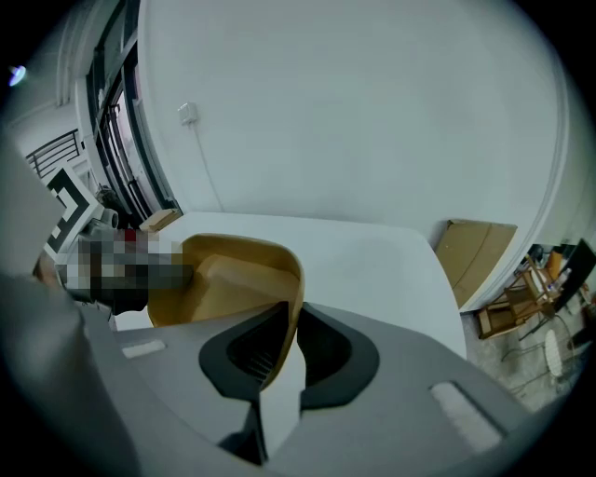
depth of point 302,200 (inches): 21.1
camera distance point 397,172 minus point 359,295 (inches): 6.2
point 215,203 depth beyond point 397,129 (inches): 14.2
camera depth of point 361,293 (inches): 8.7
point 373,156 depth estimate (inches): 14.6
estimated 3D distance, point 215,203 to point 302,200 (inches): 18.2
